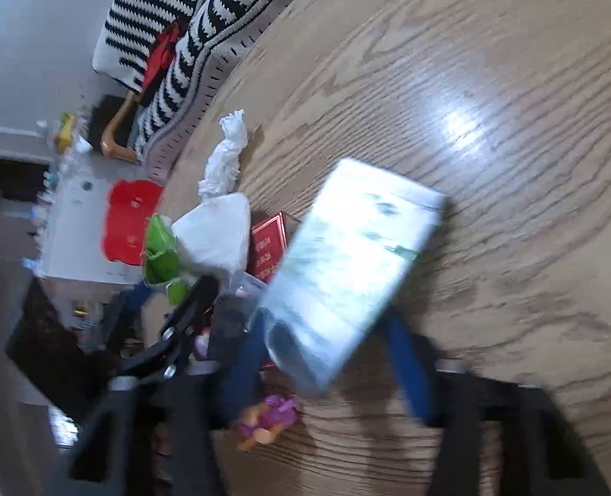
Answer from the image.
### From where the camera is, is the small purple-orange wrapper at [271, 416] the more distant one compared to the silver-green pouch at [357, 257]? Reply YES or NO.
YES

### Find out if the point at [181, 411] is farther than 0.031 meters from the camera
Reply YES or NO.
YES

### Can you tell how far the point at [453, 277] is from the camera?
about 0.105 meters

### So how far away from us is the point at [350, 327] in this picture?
about 0.106 meters

